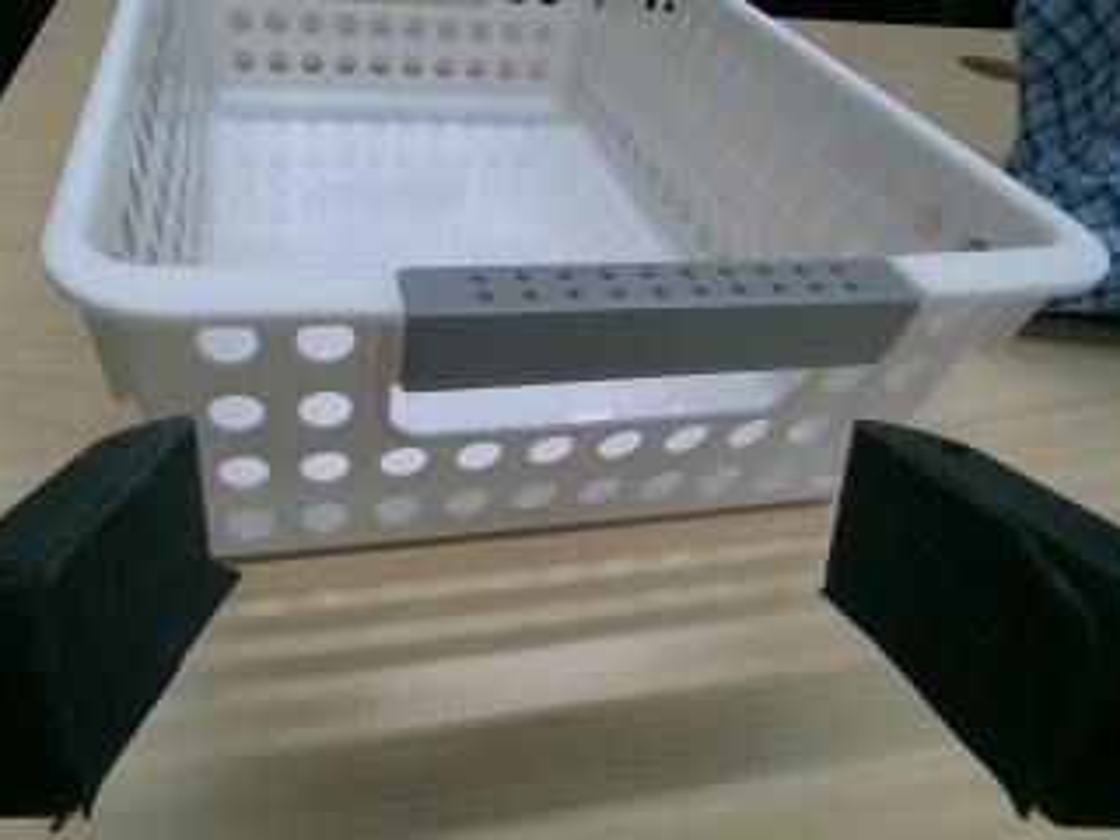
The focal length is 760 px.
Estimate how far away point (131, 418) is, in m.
0.180
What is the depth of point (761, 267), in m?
0.113
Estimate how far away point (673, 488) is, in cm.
16.6
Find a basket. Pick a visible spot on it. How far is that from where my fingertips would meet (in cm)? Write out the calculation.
Where the fingertips would meet: at (516, 470), depth: about 11.4 cm
Basket: at (551, 229), depth: about 26.3 cm
Ahead = object depth - fingertip depth = 26.3 - 11.4 = 14.9 cm
Right of the fingertips: about 2.5 cm
Down from the fingertips: about -7.4 cm
Distance = sqrt(ahead^2 + right^2 + down^2) = sqrt(14.9^2 + 2.5^2 + (-7.4)^2) = 16.8 cm
